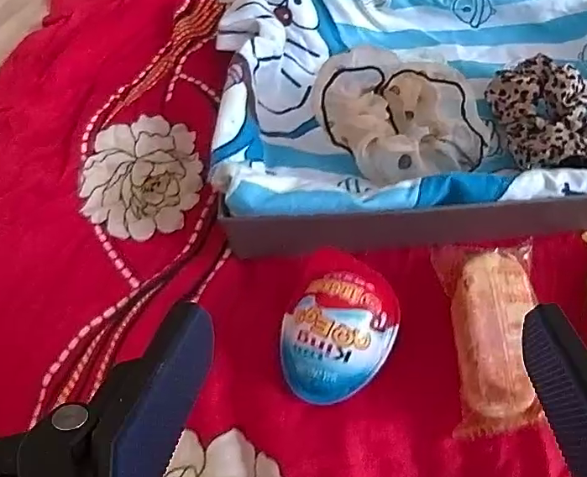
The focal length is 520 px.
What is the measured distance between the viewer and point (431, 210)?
0.26m

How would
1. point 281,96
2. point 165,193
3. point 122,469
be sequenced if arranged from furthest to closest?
1. point 281,96
2. point 165,193
3. point 122,469

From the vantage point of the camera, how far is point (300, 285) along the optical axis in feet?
0.85

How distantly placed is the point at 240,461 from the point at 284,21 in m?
0.31

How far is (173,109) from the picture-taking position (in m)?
0.36

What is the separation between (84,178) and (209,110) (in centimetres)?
9.9

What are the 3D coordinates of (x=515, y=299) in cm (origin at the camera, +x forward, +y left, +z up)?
(23.8, -10.7, -3.2)

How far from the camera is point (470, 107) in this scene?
29.6 cm

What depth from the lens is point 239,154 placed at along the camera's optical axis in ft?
0.97

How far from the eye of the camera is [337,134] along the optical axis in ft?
0.96

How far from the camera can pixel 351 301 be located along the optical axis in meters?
0.23

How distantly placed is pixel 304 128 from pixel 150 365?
0.897 feet

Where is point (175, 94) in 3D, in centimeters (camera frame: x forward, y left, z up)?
(36.6, 8.9, 10.3)

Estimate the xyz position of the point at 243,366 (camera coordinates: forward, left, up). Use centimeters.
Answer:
(26.1, 2.7, -6.6)

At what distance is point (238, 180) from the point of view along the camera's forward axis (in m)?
0.26

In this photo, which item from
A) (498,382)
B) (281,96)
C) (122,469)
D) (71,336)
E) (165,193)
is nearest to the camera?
(122,469)

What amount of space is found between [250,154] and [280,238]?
0.193 feet

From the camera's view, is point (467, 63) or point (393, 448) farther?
point (467, 63)

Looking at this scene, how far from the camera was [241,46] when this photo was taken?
13.59 inches

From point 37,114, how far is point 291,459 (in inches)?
11.59

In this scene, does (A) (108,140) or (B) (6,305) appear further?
(A) (108,140)

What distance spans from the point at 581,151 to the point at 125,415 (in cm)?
28.0

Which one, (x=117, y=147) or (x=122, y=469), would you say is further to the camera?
(x=117, y=147)
